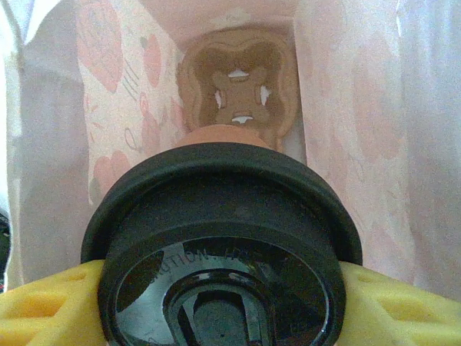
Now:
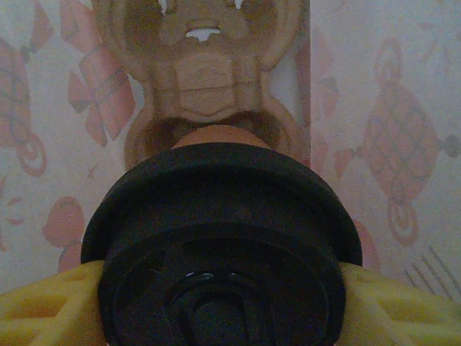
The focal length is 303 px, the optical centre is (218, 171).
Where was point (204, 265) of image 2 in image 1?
moved
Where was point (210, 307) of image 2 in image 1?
moved
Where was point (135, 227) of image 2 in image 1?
on the gripper
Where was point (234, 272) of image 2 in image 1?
moved
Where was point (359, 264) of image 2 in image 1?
on the gripper
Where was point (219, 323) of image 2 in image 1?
moved
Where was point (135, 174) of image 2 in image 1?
on the gripper
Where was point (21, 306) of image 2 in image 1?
on the gripper
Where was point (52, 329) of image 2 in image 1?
on the gripper
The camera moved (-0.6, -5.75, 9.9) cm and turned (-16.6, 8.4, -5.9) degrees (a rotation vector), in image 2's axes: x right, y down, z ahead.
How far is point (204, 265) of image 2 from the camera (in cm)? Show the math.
Same point in image 1: it moved, so can't triangulate
Depth ~ 7.2 cm
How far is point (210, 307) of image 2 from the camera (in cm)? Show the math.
Same point in image 1: it moved, so can't triangulate
Depth ~ 7.4 cm
